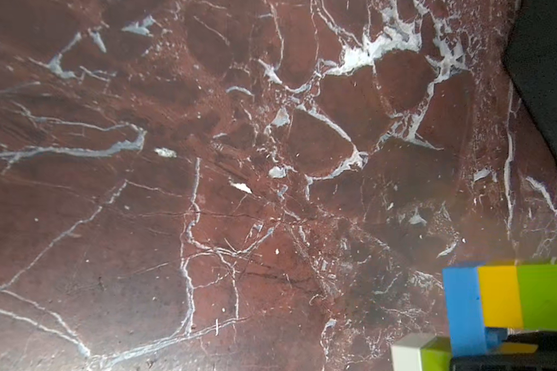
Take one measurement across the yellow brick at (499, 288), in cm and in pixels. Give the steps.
Actual size ≈ 3.4 cm
Opposite edges: (497, 266), (504, 327)
Apparent size = √((504 - 497)² + (327 - 266)²) = 61 px
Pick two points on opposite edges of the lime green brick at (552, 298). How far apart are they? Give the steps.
Actual size ≈ 3.4 cm
Opposite edges: (549, 264), (555, 329)
Apparent size = √((555 - 549)² + (329 - 264)²) = 65 px
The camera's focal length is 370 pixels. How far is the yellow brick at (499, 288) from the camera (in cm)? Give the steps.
Distance = focal length × actual size / apparent size = 370 × 3.4 / 61 = 20.6 cm
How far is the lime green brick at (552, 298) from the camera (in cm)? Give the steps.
Distance = focal length × actual size / apparent size = 370 × 3.4 / 65 = 19.4 cm
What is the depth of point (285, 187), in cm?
23.7
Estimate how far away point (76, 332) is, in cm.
17.6
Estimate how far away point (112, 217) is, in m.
0.180
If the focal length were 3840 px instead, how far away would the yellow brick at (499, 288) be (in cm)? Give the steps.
Distance = focal length × actual size / apparent size = 3840 × 3.4 / 61 = 214.0 cm
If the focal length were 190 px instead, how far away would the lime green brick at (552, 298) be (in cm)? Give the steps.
Distance = focal length × actual size / apparent size = 190 × 3.4 / 65 = 9.9 cm
